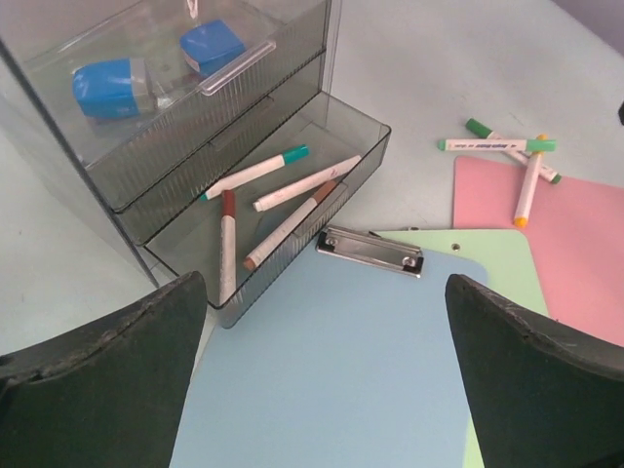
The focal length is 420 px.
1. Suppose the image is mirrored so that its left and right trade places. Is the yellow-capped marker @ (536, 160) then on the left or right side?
Left.
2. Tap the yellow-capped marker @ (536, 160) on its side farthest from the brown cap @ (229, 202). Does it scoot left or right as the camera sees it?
Left.
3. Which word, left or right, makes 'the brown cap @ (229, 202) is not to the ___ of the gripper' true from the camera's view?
Right.
